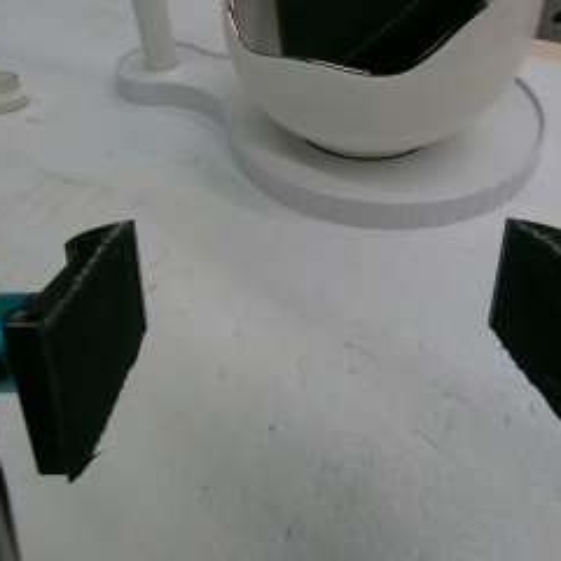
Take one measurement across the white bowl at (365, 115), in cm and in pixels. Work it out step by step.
True size ≈ 11.0 cm
Edge pixels: (241, 79), (513, 79)
Size in pixels = 513 − 241 = 272 px
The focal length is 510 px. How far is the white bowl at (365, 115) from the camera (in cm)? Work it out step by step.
Distance = focal length × true size / size in pixels = 510 × 11.0 / 272 = 20.6 cm
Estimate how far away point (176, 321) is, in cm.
19.7
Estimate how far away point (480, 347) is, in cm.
18.6
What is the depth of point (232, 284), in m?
0.21
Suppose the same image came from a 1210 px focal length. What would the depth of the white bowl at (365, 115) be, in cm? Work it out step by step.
Distance = focal length × true size / size in pixels = 1210 × 11.0 / 272 = 48.9 cm
